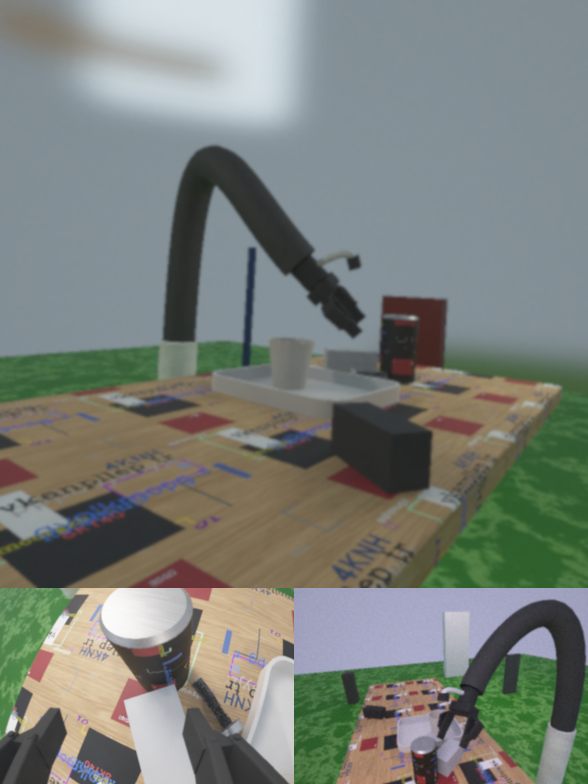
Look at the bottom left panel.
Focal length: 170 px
To land the fingertips on the can at (151, 631), translate the gripper 2 centimetres to the right, 6 centimetres up and 1 centimetre forward.
The distance from the fingertips to the bolt at (216, 708) is 11 centimetres.
